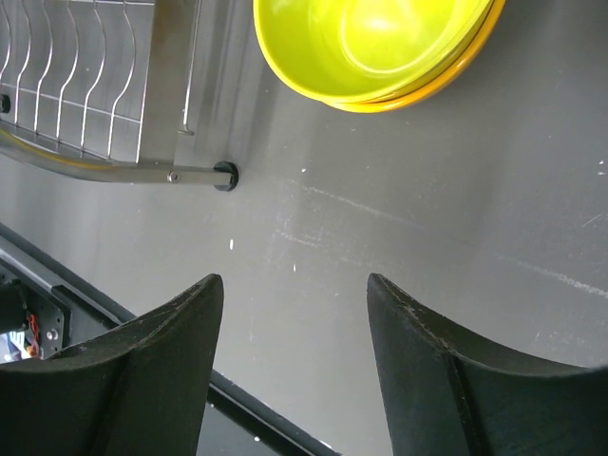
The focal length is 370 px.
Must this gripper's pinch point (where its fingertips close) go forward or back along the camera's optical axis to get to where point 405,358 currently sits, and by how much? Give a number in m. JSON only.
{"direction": "back", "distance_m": 0.052}

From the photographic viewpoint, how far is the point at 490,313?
21.3 centimetres

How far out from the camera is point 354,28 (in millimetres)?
210

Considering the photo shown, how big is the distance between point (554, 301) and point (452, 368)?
0.552 feet

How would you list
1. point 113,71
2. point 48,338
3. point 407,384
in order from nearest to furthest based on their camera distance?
1. point 407,384
2. point 113,71
3. point 48,338

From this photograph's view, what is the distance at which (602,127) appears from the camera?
0.18 metres

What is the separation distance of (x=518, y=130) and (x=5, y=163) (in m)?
0.59

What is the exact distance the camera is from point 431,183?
222 millimetres

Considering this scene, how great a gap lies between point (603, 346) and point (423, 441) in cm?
16.5

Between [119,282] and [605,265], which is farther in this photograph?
[119,282]

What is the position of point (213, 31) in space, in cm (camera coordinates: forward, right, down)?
(29.2, -7.2, -15.8)

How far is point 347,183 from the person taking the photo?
249mm

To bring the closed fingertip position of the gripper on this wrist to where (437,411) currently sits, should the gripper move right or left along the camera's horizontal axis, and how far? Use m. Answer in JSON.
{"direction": "right", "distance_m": 0.031}

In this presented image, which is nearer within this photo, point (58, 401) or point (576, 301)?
point (58, 401)

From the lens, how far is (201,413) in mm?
117

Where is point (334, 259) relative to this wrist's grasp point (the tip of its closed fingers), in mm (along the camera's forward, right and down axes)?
(111, 25, 0)

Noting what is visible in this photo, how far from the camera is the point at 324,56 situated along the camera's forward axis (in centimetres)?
20.5

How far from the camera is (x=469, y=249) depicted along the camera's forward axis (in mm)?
215

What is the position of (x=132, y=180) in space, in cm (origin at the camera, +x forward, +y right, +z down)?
(22.1, -10.2, -3.1)

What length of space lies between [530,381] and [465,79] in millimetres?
202

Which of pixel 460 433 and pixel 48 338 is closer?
pixel 460 433

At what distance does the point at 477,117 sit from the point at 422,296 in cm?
11.0

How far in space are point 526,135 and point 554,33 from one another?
0.164 ft

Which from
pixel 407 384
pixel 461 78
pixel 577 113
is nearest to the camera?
pixel 407 384

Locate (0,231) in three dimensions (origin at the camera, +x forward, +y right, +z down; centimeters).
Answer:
(52.0, -42.9, 0.0)

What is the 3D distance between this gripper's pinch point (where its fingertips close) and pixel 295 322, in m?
0.14

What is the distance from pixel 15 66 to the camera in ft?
1.48
